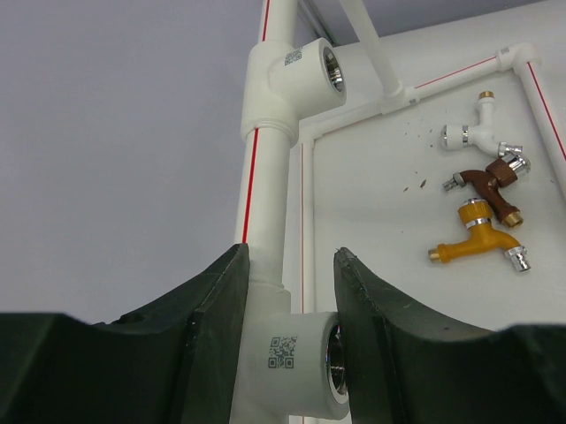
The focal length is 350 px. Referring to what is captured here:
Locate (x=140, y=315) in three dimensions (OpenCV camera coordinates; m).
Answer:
(-0.033, 0.023, 0.076)

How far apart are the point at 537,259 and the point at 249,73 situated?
1.358 feet

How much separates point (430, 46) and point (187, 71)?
44.3cm

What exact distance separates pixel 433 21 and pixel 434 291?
1.816ft

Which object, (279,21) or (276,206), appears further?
(279,21)

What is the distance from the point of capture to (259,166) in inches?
7.20

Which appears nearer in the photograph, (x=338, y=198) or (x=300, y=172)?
(x=338, y=198)

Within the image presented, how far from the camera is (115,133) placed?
1.590 ft

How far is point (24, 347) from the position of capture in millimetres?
32

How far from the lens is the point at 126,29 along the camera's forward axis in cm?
48.2

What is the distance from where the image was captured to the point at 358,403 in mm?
95

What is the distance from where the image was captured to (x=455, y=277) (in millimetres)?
461

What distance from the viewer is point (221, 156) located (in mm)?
642

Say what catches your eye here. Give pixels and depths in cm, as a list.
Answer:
- pipe socket (296, 354): 12.6 cm

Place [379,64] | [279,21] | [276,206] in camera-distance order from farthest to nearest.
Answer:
[379,64] → [279,21] → [276,206]

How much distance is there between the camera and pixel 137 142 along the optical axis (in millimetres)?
512

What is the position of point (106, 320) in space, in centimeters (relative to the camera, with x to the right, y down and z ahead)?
(-26.5, 15.7, 50.1)

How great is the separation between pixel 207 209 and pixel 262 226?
47.7cm
